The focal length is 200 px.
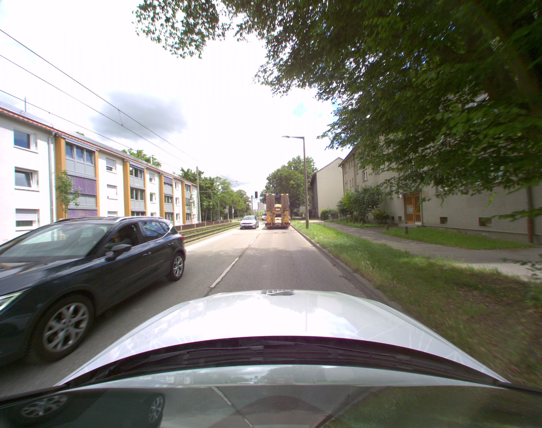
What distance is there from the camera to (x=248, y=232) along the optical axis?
699 inches

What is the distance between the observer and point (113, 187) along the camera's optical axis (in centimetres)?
2103

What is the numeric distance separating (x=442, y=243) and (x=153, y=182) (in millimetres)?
31062

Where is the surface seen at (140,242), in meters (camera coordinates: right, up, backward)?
(-2.62, -0.58, -3.94)

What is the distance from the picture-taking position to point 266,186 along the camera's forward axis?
176 feet

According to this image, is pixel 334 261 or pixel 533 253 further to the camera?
pixel 334 261

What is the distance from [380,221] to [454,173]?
14819mm

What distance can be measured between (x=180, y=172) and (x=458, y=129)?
4957cm

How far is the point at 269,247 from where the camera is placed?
9065mm

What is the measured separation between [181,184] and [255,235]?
87.8 feet

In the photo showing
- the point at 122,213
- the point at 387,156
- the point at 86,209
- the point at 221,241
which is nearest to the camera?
the point at 387,156

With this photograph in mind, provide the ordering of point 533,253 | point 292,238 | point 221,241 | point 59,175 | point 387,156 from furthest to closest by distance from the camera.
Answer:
1. point 59,175
2. point 292,238
3. point 221,241
4. point 387,156
5. point 533,253

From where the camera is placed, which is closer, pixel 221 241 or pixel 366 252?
pixel 366 252

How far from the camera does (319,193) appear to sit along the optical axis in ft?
138

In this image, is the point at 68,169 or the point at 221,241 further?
the point at 68,169

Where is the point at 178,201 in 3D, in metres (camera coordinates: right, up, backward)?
(-16.42, 1.90, -34.54)

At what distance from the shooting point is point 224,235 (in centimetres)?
1503

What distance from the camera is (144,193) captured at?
24.9m

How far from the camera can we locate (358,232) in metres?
12.9

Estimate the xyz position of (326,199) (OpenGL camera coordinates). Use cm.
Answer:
(1062, 274, -4176)

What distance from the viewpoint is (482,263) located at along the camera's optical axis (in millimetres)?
4434

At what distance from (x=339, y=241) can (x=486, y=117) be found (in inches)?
268

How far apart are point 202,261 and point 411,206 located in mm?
14107
